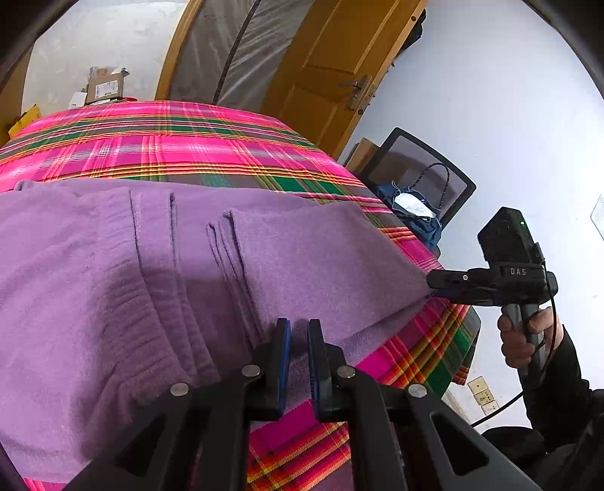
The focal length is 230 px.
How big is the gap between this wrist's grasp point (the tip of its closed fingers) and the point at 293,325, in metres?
0.003

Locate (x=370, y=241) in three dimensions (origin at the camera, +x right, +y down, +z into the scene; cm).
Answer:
(7.0, -2.3, 21.8)

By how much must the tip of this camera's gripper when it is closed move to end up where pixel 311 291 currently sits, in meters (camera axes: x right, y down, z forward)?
(0.008, -0.017, 0.019)

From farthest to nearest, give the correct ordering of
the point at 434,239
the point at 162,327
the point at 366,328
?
the point at 434,239 → the point at 366,328 → the point at 162,327

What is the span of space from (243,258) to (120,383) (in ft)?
0.332

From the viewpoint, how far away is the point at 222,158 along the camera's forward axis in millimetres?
275

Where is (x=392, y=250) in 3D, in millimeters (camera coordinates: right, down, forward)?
(97, -15, 227)

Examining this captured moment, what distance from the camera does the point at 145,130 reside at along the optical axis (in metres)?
0.261

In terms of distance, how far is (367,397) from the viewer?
6.3 cm

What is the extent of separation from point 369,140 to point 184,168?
1134 mm

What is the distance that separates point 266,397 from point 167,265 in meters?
0.086

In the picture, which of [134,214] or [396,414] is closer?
[396,414]

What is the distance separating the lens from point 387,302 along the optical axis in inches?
6.79

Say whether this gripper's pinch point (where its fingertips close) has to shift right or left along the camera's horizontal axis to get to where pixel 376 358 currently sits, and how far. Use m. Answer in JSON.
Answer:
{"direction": "right", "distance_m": 0.056}

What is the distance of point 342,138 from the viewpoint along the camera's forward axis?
87.7cm

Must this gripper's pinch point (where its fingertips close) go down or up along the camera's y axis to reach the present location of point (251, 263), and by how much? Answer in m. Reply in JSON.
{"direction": "up", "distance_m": 0.036}

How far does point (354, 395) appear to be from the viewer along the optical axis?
6.5cm

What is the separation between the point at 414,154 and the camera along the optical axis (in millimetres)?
791

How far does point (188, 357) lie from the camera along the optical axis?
0.091 metres

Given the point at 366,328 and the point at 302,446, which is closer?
the point at 302,446

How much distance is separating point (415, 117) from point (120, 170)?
1.167m

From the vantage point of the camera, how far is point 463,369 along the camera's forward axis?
20.3 centimetres

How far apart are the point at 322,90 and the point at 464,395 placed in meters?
1.651

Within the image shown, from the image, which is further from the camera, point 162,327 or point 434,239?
point 434,239

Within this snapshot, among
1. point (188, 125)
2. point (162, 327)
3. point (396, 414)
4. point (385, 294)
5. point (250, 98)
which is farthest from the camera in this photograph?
point (250, 98)

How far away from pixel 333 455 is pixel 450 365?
0.155 meters

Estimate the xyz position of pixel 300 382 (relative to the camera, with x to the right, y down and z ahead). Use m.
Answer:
(0.001, 0.063, 0.113)
